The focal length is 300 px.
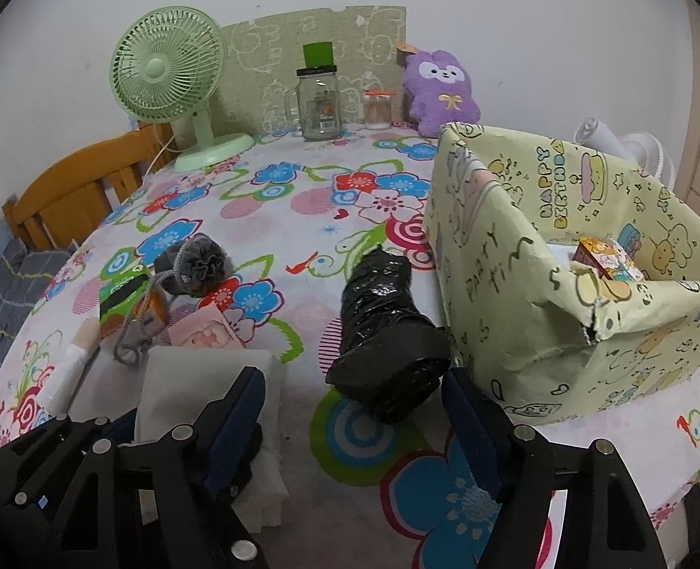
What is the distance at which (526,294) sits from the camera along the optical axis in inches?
2.81

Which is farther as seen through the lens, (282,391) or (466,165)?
(282,391)

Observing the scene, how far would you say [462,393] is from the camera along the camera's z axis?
3.67 inches

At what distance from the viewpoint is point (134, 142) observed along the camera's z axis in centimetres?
54.2

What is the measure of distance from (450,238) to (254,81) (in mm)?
632

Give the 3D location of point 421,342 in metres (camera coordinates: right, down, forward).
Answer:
(0.028, 0.022, 0.113)

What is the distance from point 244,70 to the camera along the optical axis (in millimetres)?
509

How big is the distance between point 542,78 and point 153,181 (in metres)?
0.910

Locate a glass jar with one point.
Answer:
(319, 107)

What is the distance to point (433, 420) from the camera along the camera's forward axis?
0.133 metres

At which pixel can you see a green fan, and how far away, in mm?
[170,72], 318 mm

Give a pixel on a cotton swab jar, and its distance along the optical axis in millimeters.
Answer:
(377, 109), 517 millimeters

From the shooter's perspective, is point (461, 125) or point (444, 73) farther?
point (444, 73)

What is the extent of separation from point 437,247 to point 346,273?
0.070m

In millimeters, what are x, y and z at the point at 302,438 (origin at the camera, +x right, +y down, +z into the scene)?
(-23, 74, 131)

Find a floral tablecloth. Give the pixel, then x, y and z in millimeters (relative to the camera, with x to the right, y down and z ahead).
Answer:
[307, 214], at (-43, -70, 291)

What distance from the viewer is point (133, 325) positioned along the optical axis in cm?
16.8

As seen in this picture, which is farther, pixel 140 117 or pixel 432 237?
pixel 140 117

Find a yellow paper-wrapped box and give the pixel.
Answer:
(575, 272)

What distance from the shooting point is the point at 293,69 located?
0.521m

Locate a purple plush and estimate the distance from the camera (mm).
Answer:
(441, 92), 451 mm

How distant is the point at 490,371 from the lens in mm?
92

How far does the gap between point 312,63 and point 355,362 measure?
50.9 cm
